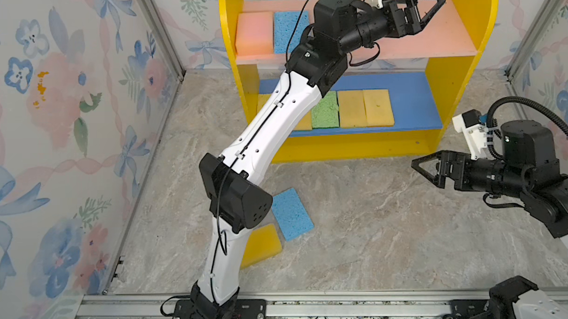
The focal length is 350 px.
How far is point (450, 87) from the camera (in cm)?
80.1
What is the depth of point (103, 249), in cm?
84.9
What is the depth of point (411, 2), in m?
0.558
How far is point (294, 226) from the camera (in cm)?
87.1
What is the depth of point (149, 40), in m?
1.084
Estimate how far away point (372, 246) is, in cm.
85.8
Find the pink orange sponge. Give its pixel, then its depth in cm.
(256, 29), 70.5 cm
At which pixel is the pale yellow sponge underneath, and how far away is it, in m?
(352, 111), 0.917 m
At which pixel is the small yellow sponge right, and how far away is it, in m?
(378, 109), 0.922 m
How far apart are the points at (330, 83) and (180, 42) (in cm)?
80.3
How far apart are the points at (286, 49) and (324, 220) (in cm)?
50.4
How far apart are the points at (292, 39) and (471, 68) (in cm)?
39.7
